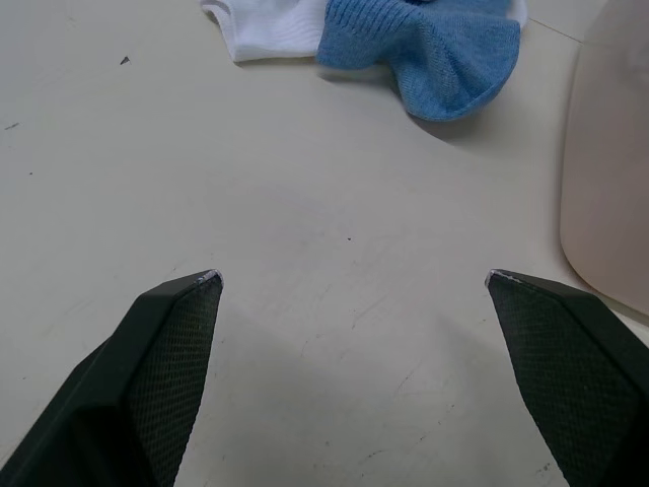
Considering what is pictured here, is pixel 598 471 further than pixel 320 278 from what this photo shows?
No

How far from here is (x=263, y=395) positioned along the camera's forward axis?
12.3cm

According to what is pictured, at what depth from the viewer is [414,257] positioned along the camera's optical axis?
158 mm

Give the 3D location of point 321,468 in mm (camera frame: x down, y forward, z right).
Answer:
(66, 115, -1)

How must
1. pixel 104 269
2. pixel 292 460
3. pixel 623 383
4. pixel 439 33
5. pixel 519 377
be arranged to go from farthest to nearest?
pixel 439 33 > pixel 104 269 > pixel 292 460 > pixel 519 377 > pixel 623 383

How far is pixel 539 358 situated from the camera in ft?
0.261

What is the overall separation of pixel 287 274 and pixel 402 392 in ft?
0.186

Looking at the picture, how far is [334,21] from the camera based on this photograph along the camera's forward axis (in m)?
0.188

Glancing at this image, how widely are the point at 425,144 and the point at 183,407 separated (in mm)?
160

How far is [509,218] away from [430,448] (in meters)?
0.104

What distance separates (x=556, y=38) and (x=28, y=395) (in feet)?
1.096

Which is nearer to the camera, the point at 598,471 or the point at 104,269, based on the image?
the point at 598,471

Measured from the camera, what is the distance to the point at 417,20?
0.175m

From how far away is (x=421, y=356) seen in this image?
13.7 centimetres

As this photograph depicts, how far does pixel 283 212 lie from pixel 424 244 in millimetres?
59

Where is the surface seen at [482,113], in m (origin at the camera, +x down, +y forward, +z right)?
(-0.068, 0.210, 0.084)

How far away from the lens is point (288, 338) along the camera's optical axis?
135 mm

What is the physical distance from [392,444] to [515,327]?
58mm

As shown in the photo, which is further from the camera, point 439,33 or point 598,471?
point 439,33

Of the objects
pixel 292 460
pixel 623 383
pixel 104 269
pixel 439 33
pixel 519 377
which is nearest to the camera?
pixel 623 383

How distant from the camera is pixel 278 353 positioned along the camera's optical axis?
5.17 inches

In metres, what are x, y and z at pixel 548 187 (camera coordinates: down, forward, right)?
(-0.026, 0.188, 0.107)

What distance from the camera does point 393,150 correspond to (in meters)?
0.187
